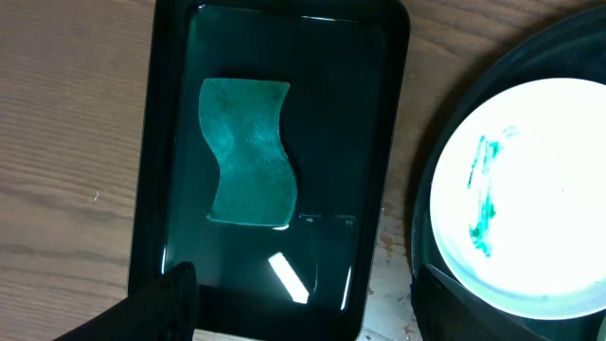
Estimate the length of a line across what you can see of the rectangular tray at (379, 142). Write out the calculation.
Physical size ≈ 19.7 cm
Opposite edges: (141, 150), (385, 175)
Size in pixels = √((385 - 141)² + (175 - 150)²) = 245 px
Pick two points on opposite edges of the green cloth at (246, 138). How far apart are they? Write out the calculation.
Physical size ≈ 11.6 cm
Opposite edges: (242, 78), (253, 225)
Size in pixels = √((253 - 242)² + (225 - 78)²) = 147 px
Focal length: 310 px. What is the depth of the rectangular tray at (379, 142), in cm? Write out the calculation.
Depth = focal length · physical size / size in pixels = 310 · 19.7 / 245 = 24.9 cm
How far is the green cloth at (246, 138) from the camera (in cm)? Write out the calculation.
Depth = focal length · physical size / size in pixels = 310 · 11.6 / 147 = 24.5 cm
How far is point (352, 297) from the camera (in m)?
0.270
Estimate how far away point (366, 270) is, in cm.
25.1
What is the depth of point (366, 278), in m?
0.249
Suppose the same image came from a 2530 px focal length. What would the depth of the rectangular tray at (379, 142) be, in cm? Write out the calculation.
Depth = focal length · physical size / size in pixels = 2530 · 19.7 / 245 = 203.4 cm
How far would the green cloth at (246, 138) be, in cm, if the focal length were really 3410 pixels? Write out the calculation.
Depth = focal length · physical size / size in pixels = 3410 · 11.6 / 147 = 269.1 cm
